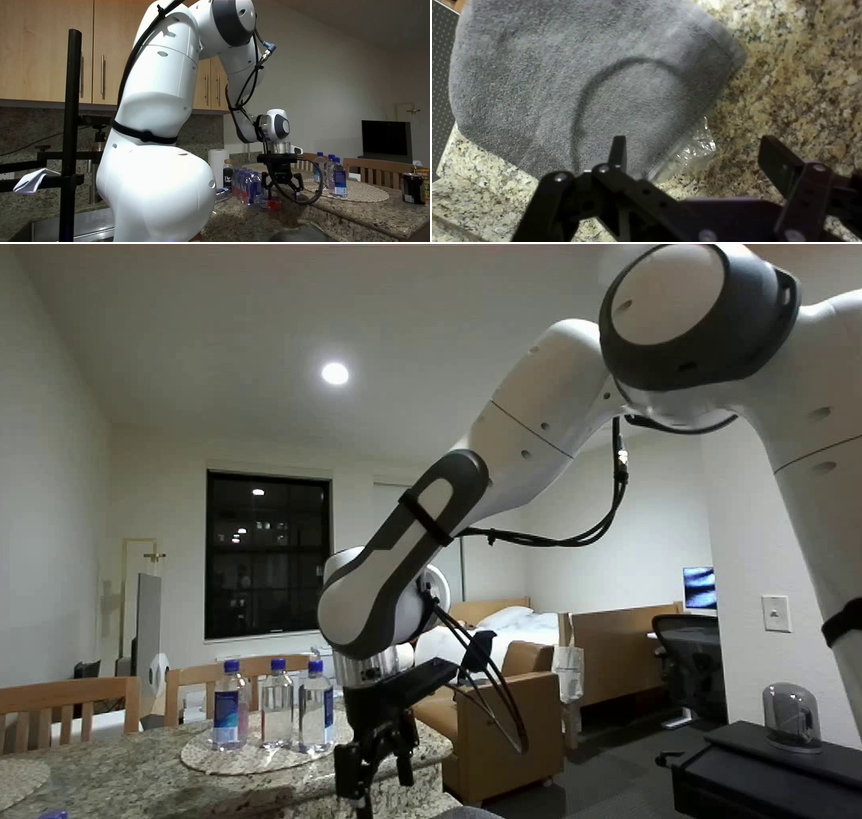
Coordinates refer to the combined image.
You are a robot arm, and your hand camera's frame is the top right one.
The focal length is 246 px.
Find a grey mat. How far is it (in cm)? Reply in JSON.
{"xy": [533, 84], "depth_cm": 30.9}
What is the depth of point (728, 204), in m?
0.095
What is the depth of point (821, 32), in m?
0.294
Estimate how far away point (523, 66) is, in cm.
30.1
